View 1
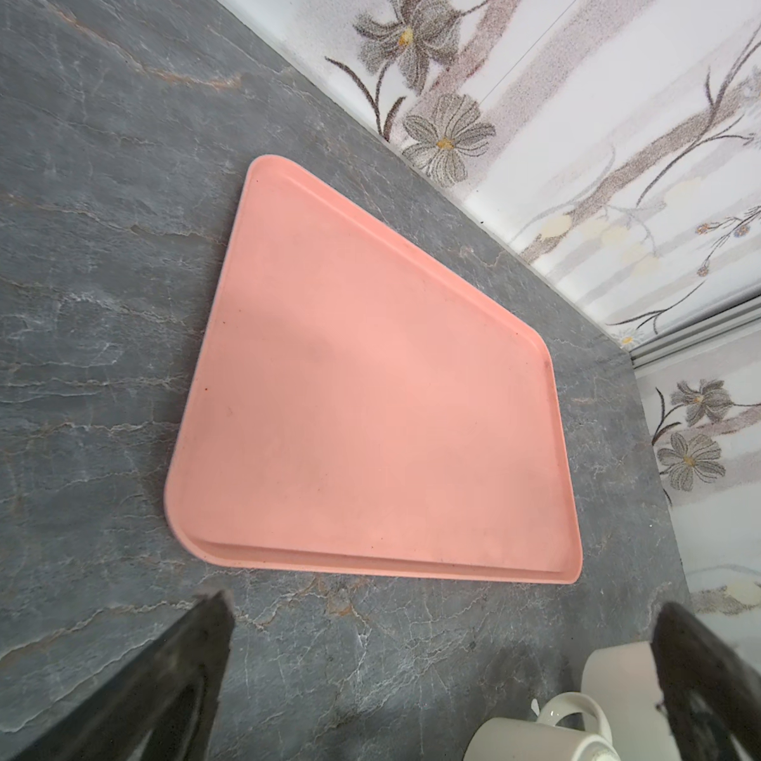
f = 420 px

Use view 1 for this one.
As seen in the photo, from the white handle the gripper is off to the left.
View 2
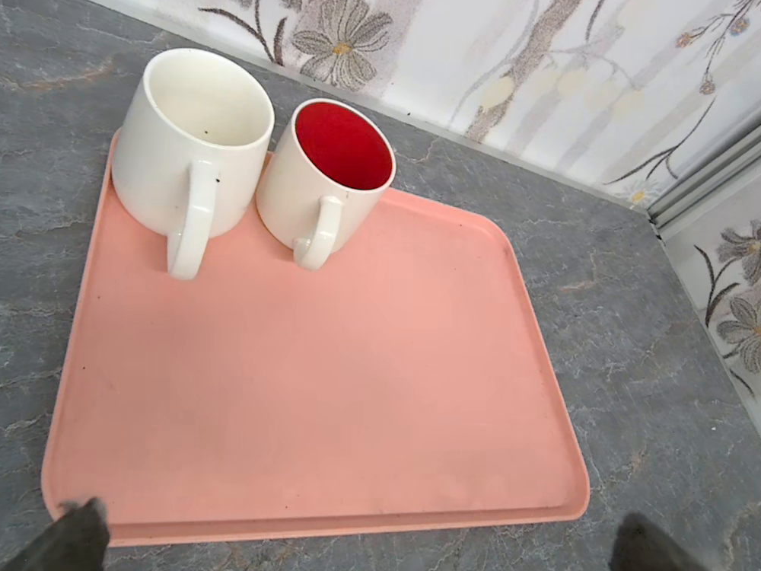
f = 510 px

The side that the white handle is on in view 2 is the left.
